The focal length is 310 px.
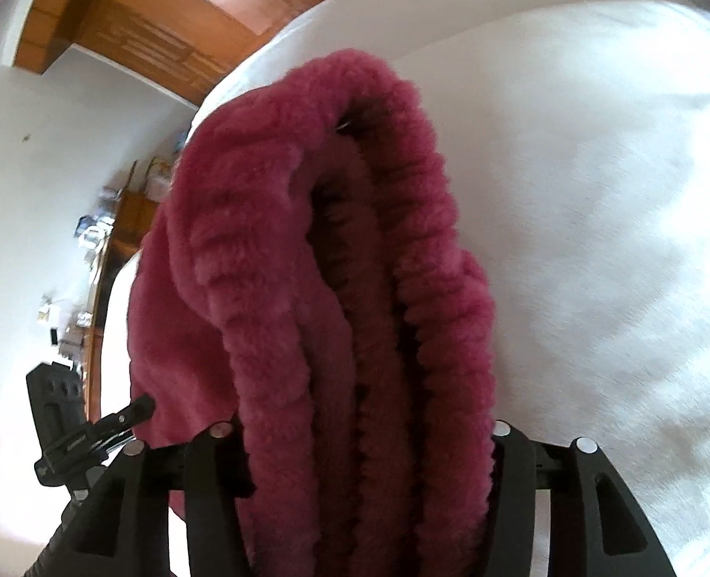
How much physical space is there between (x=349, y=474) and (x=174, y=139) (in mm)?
3242

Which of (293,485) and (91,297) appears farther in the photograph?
(91,297)

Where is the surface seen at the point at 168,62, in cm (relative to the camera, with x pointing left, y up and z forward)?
(179.5, 218.9, 195.6)

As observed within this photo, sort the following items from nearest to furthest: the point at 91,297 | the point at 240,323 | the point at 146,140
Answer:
the point at 240,323, the point at 91,297, the point at 146,140

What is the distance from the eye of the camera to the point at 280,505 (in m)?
0.060

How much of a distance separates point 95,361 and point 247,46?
7.885 feet

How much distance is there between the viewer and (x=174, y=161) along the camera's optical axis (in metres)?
2.263

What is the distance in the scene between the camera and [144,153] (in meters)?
2.088

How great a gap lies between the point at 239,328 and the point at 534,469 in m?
0.079

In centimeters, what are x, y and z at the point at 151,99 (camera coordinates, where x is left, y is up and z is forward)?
(202.9, 189.7, 213.5)

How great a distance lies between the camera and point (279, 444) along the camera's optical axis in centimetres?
6.4

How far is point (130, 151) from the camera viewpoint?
1.966 metres

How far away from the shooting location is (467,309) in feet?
0.239

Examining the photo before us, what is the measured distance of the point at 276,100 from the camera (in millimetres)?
63

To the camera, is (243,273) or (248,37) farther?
(248,37)

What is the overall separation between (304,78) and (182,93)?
353.1 cm

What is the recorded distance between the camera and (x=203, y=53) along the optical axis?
1.977 m

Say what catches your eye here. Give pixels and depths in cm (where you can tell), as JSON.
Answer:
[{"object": "wooden table", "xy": [110, 245], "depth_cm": 146.1}, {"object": "bed", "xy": [610, 214]}, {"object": "pants", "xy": [340, 285]}]
